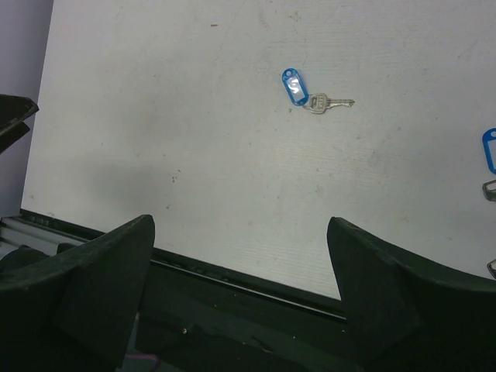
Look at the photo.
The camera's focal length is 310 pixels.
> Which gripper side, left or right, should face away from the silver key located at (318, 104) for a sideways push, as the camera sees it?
left
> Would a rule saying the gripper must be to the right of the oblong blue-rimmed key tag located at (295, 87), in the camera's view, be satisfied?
no
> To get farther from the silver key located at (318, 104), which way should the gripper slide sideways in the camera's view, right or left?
left
